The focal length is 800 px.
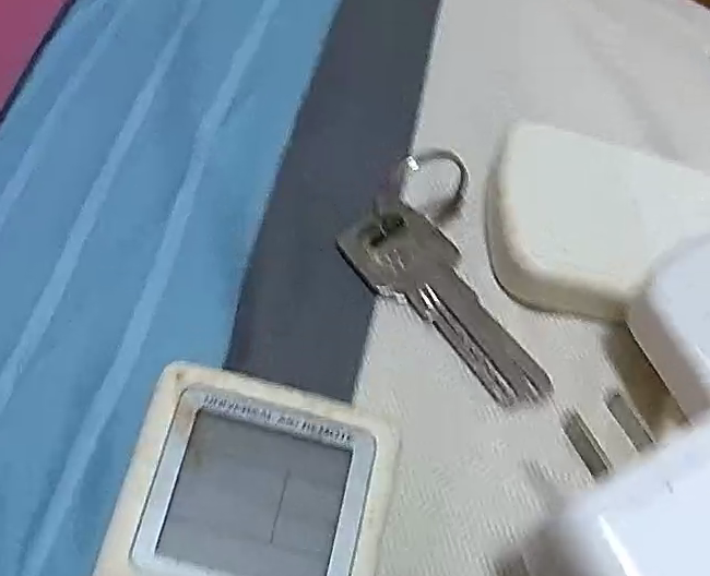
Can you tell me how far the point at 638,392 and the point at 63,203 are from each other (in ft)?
0.483

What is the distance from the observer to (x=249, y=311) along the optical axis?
182mm

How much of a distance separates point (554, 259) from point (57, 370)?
4.55 inches

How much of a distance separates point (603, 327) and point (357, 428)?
88 millimetres

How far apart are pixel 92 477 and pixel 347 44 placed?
15.6cm

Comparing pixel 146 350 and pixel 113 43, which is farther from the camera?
pixel 113 43

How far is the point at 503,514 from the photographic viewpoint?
0.538 ft

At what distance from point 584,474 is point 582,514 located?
4.9 cm

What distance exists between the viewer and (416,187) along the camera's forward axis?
0.695 feet

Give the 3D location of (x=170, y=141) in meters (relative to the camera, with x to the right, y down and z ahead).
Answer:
(-0.047, -0.040, 0.212)

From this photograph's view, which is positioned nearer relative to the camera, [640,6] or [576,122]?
[576,122]

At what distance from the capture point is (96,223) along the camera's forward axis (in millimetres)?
193

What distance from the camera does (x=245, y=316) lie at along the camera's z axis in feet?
0.596

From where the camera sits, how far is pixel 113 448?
159mm

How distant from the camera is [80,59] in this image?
230mm

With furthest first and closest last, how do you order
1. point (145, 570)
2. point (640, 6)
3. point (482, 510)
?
point (640, 6), point (482, 510), point (145, 570)

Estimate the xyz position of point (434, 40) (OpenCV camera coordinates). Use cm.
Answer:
(2.8, -8.0, 25.6)

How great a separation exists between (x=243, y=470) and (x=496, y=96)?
0.158m

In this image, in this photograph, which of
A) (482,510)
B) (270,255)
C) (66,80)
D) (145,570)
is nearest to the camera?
(145,570)

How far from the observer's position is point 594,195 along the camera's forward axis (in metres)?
0.202

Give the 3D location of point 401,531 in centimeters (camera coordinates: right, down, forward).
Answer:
(1.0, 4.8, 15.8)

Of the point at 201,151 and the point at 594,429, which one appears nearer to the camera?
the point at 594,429

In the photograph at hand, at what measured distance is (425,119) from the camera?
23.0 centimetres
